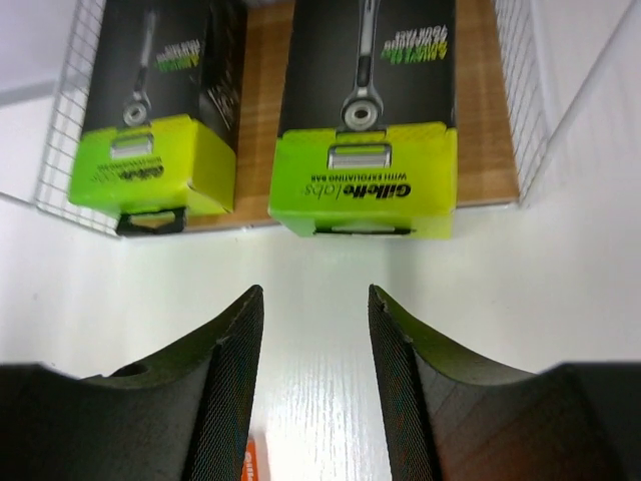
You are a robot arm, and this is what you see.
Relative to the hand, does the wooden board at [486, 159] fall on the left or right? Answer: right
With 5 centimeters more along my pointing direction, would I still be short of the wooden board at [486, 159]? (Y/N) Answer: Y
How far forward until the jaws are level with the green-and-black Gillette pack at [366, 159]? Give it in centimeters. Answer: about 8.4 centimeters
